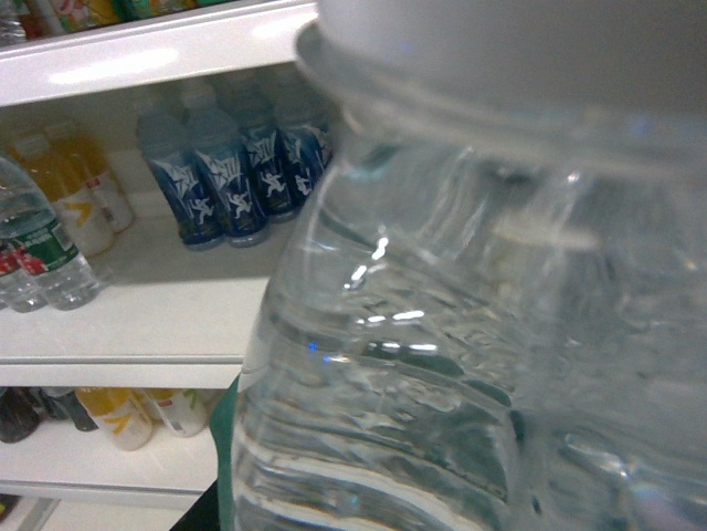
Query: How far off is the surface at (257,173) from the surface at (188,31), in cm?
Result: My estimate is 35.4 cm.
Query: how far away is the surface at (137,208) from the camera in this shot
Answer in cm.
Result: Maybe 77.5 cm.
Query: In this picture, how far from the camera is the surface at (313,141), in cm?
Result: Its depth is about 58.5 cm.
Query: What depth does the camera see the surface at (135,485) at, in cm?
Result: 69.4 cm or so.
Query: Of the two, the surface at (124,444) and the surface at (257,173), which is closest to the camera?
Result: Looks like the surface at (257,173).
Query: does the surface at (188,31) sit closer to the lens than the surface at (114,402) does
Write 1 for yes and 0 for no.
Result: 1
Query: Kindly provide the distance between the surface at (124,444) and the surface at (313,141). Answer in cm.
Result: 58.2 cm
